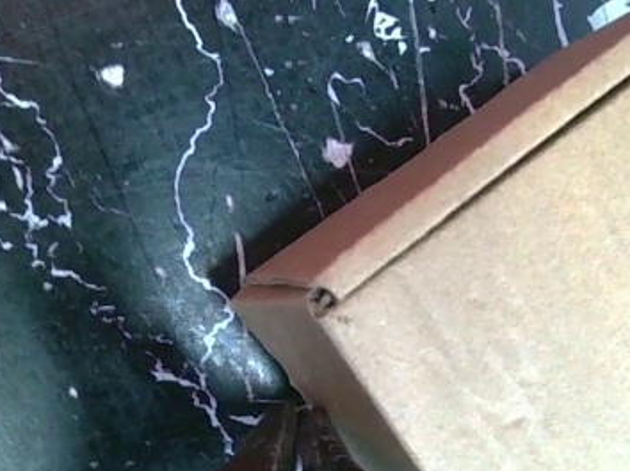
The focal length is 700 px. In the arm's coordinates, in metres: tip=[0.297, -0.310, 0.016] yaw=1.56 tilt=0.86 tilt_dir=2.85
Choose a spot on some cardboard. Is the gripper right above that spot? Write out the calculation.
Cardboard: pixel (589, 326)
Going straight down, the gripper lands at: (290, 419)
Error right in the picture ≈ 0.036 m
Error up in the picture ≈ 0.022 m
Picture right, in the arm's axes = (cos(yaw), sin(yaw)) = (cos(1.56), sin(1.56)) = (0.011, 1.000)
Picture up, in the arm's axes = (-sin(yaw), cos(yaw)) = (-1.000, 0.011)
Move = error right × picture right + error up × picture up = 0.036 × (0.011, 1.000) + 0.022 × (-1.000, 0.011) = (-0.022, 0.036) m
New position = tip + move = (0.297, -0.310) + (-0.022, 0.036) = (0.275, -0.274) m
Distance to move = √((-0.022)² + 0.036²) = 0.042 m
Lined up (within 0.02 m)? 0.042 ≥ 0.02, so no
